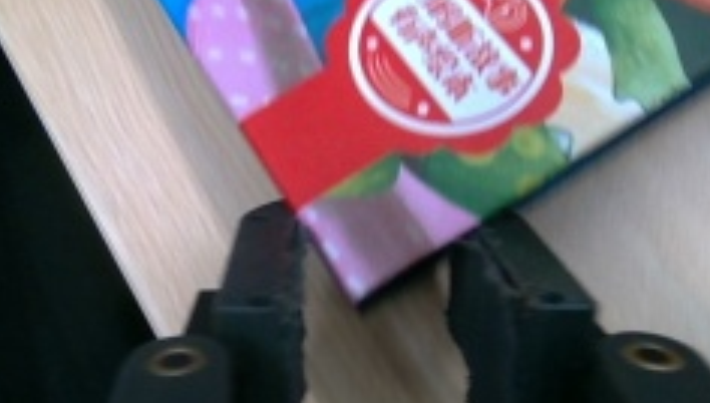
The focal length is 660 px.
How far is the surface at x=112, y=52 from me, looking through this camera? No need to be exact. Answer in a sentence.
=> The camera is 14 cm from the surface at x=112, y=52.
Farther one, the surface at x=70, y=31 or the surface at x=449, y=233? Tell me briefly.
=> Farther: the surface at x=70, y=31
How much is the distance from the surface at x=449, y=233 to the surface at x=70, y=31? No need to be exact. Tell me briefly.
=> Approximately 10 cm.
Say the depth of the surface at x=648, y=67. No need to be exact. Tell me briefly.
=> 11 cm from the camera.
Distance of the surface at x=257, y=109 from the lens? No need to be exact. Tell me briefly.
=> Close to 11 cm.
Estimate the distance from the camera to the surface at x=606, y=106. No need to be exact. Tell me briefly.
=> Around 11 cm.
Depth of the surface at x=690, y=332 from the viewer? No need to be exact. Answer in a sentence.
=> It's roughly 11 cm from the lens.
